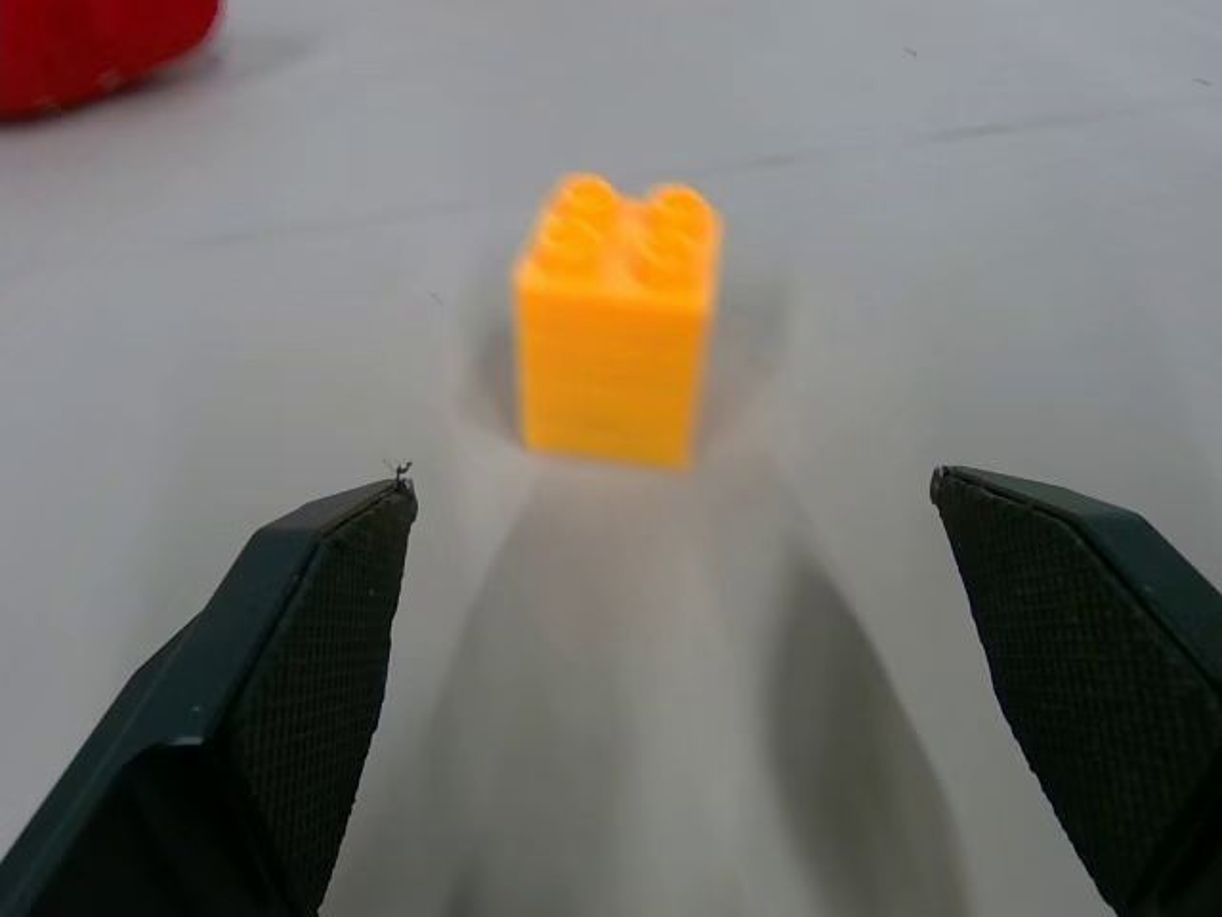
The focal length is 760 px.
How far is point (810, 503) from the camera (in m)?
0.141
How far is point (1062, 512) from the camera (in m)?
0.075
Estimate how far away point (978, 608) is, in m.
0.090
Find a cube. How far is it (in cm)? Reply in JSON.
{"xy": [619, 319], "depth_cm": 12.3}
